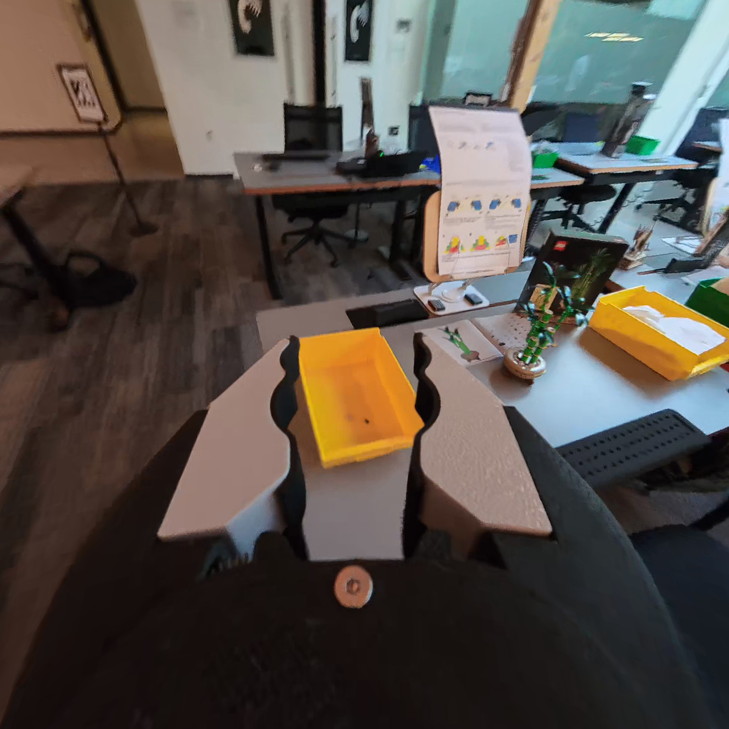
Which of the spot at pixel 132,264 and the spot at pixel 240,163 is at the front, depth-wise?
The spot at pixel 240,163.

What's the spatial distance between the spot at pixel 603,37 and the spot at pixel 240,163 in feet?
17.1 ft.

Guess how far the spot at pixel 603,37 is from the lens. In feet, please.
13.4 ft.

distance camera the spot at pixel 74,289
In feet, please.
6.4 ft.

